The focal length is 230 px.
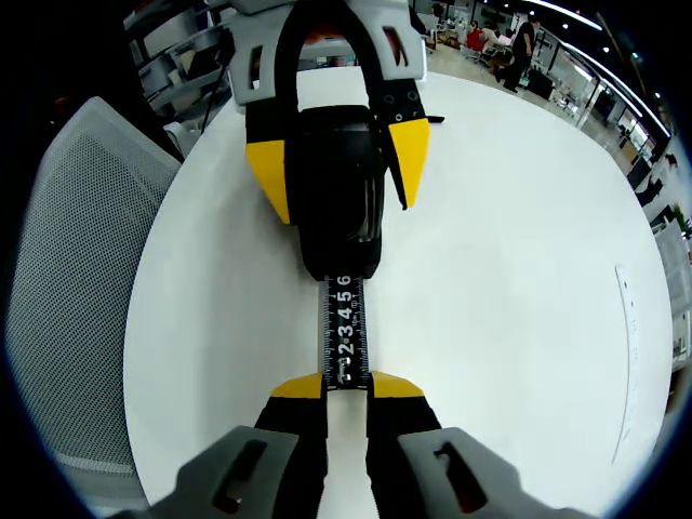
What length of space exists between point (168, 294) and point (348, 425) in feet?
0.555

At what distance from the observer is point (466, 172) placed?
18.9 centimetres

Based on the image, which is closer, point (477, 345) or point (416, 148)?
point (416, 148)

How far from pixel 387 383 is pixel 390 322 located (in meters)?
0.050

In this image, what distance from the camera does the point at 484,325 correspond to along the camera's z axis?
133 millimetres

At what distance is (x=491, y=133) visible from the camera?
0.225 meters

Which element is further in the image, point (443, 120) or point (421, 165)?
point (443, 120)

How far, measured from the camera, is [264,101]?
3.31 inches

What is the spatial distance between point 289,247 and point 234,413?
123 mm

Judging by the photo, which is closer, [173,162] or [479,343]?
[479,343]

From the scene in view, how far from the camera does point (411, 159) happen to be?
0.100 metres

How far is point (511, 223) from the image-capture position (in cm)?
16.5

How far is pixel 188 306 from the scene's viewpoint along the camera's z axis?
141 millimetres

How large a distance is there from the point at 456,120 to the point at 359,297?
0.894 ft

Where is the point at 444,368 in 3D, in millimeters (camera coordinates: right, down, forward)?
(59, 62, 124)

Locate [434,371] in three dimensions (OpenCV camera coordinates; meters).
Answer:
(0.052, 0.064, 0.123)

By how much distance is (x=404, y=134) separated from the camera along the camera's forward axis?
0.093 m

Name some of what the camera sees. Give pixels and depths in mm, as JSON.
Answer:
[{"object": "black tape measure case", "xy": [338, 189], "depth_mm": 96}]
